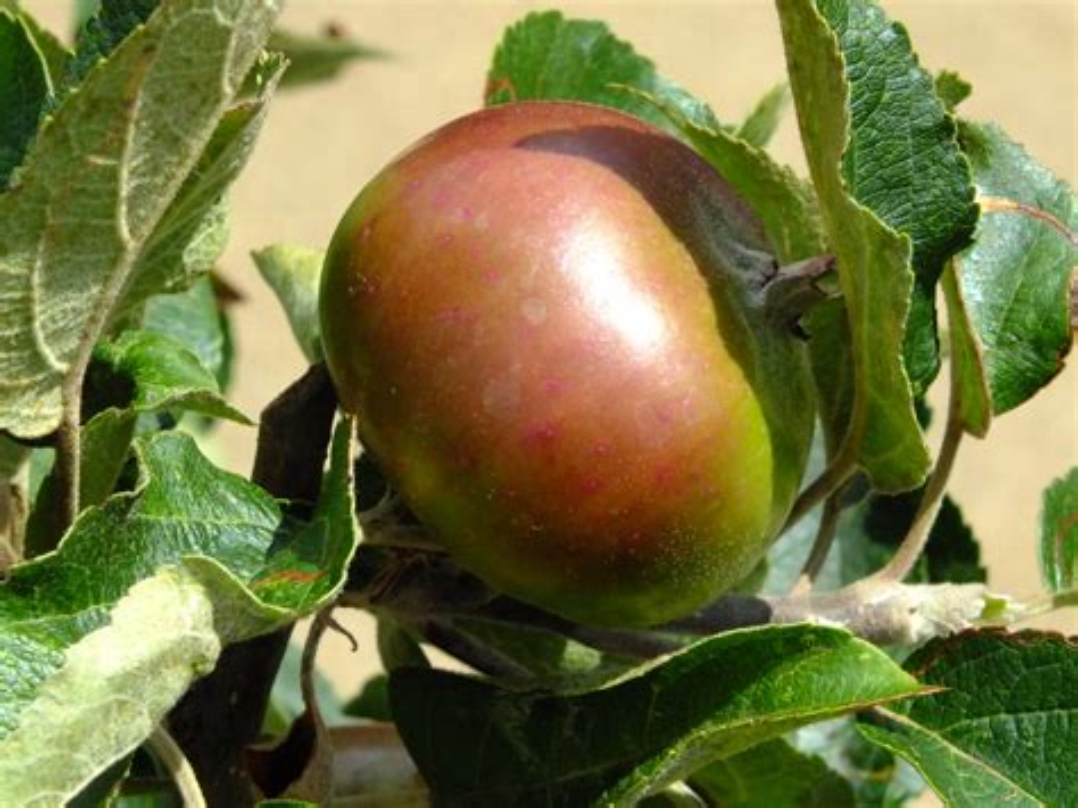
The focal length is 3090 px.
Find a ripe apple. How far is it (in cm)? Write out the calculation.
Location: (571, 358)
Endpoints: (426, 139), (722, 590)
Apparent size = sqrt((722 - 426)**2 + (590 - 139)**2) = 539 px
Physical size ~ 6.4 cm
Distance from the camera = focal length * physical size / apparent size = 3090 * 6.4 / 539 = 36.7 cm
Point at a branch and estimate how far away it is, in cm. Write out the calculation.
Location: (847, 608)
Endpoints: (342, 604), (983, 613)
Apparent size = sqrt((983 - 342)**2 + (613 - 604)**2) = 641 px
Physical size ~ 8.5 cm
Distance from the camera = focal length * physical size / apparent size = 3090 * 8.5 / 641 = 41.0 cm
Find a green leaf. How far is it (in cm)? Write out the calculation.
Location: (203, 201)
Endpoints: (114, 319), (278, 60)
Apparent size = sqrt((278 - 114)**2 + (319 - 60)**2) = 307 px
Physical size ~ 3.8 cm
Distance from the camera = focal length * physical size / apparent size = 3090 * 3.8 / 307 = 38.2 cm
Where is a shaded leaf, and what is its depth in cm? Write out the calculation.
Location: (583, 69)
Endpoints: (496, 48), (717, 121)
Apparent size = sqrt((717 - 496)**2 + (121 - 48)**2) = 233 px
Physical size ~ 3.5 cm
Distance from the camera = focal length * physical size / apparent size = 3090 * 3.5 / 233 = 46.4 cm
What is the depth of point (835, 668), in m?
0.368
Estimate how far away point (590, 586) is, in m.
0.375
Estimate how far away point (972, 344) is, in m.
0.410
